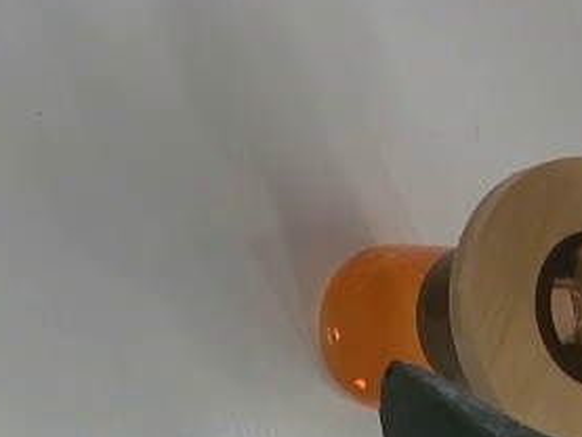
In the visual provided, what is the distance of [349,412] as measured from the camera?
43.6cm

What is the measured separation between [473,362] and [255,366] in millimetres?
132

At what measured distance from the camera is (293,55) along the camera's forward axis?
1.508 feet

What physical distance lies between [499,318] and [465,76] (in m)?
0.226

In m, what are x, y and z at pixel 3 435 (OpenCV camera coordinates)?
(-0.130, 0.098, 0.351)

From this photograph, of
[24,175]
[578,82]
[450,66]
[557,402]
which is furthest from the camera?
[578,82]

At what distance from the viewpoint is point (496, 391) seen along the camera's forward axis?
0.315m

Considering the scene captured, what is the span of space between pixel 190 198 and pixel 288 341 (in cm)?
9.0

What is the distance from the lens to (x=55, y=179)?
38.5 cm

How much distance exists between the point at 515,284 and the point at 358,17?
21.4cm

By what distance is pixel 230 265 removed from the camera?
41.9 centimetres

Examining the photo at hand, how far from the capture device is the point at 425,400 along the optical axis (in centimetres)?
13.0

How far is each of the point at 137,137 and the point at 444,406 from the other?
30.9 centimetres

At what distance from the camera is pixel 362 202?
1.520 ft

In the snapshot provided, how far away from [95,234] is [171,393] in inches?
3.39

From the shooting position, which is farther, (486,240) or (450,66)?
(450,66)

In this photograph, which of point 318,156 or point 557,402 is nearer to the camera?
point 557,402

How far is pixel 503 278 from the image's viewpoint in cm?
32.6

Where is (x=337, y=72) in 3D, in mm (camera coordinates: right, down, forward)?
(23, -80, 471)

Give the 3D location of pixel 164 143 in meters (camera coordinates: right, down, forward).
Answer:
(-0.064, -0.038, 0.415)

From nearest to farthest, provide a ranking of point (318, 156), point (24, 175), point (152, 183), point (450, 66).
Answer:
point (24, 175) → point (152, 183) → point (318, 156) → point (450, 66)

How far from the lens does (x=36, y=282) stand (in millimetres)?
371

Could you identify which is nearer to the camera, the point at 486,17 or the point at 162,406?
the point at 162,406
